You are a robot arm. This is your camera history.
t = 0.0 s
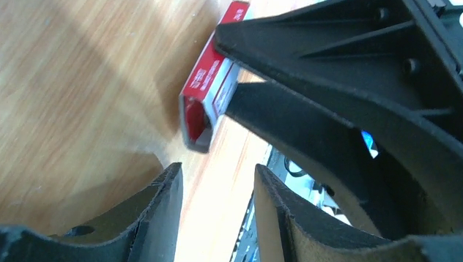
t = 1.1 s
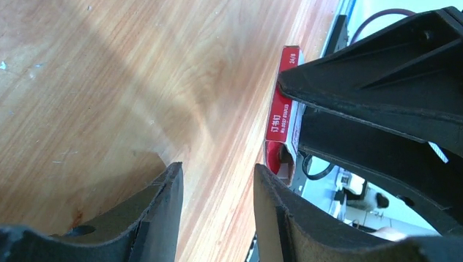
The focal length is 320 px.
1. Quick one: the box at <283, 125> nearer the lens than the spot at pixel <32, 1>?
no
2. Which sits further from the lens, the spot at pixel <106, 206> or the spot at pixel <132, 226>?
the spot at pixel <106, 206>
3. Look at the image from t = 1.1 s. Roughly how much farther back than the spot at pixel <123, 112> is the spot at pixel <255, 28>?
roughly 8.8cm
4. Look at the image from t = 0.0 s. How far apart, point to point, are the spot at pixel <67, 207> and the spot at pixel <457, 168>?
roughly 12.4cm
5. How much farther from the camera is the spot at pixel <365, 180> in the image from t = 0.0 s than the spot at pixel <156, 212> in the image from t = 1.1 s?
7.3cm
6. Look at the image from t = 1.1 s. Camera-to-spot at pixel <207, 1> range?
roughly 15.2cm
